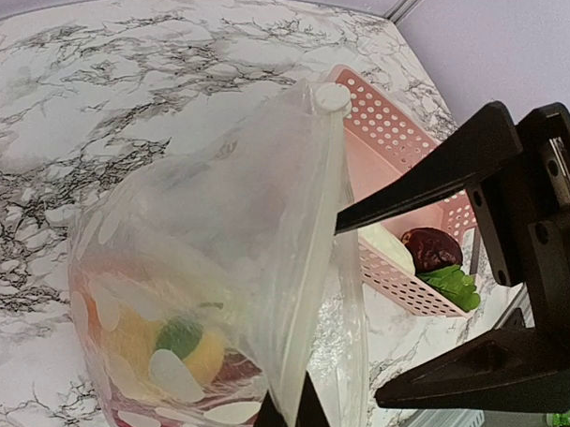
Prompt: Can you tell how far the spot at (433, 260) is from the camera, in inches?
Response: 14.0 in

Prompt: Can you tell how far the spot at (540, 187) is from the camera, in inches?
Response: 3.6 in

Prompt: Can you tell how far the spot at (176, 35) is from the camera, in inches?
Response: 14.8 in

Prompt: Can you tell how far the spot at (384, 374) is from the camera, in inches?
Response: 13.3 in

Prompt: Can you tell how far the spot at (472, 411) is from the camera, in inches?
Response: 14.8 in

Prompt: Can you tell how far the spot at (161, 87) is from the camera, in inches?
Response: 13.4 in

